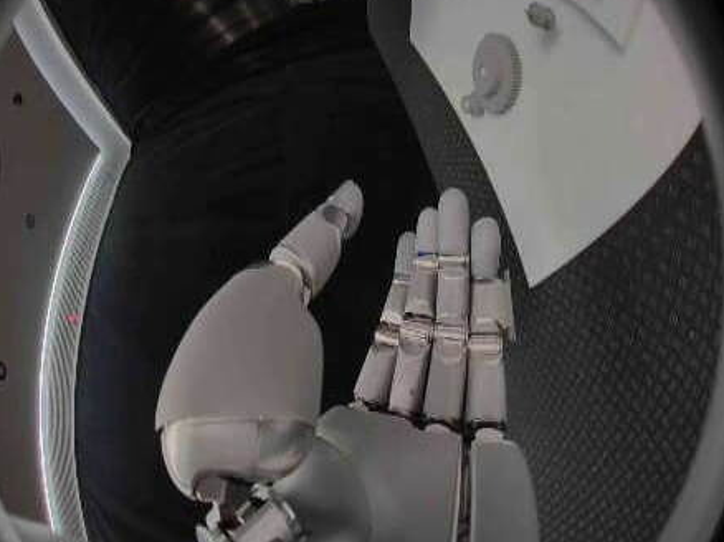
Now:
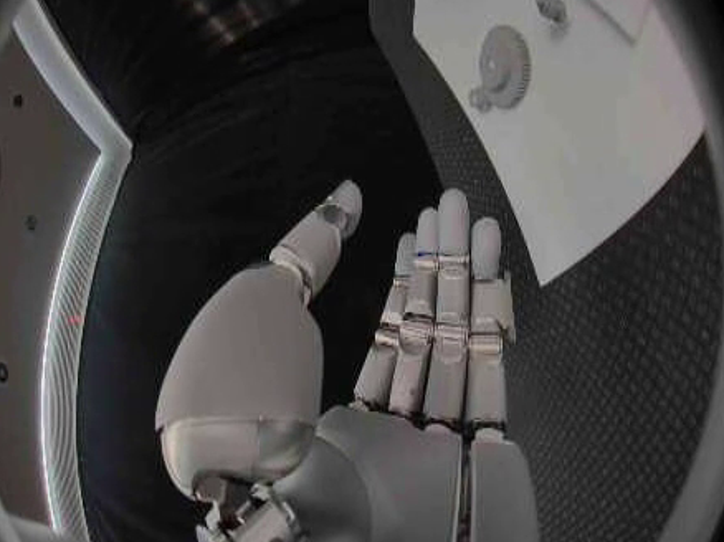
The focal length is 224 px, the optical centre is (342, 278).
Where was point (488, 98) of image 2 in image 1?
[480, 104]
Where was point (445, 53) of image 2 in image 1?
[440, 59]
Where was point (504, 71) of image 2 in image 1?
[496, 78]
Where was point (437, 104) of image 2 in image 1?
[433, 108]
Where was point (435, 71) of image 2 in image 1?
[431, 76]
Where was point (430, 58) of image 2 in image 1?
[426, 63]
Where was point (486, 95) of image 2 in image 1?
[479, 100]
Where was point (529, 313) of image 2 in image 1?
[520, 312]
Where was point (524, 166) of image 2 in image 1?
[515, 170]
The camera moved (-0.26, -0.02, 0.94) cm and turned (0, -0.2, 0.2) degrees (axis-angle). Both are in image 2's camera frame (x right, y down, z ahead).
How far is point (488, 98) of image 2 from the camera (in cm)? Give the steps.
Same point in image 1: (480, 104)
Lens distortion: too large to triangulate
Estimated depth: about 15.0 cm
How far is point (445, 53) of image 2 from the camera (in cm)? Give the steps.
Same point in image 1: (440, 59)
Lens distortion: too large to triangulate
Estimated depth: about 20.8 cm
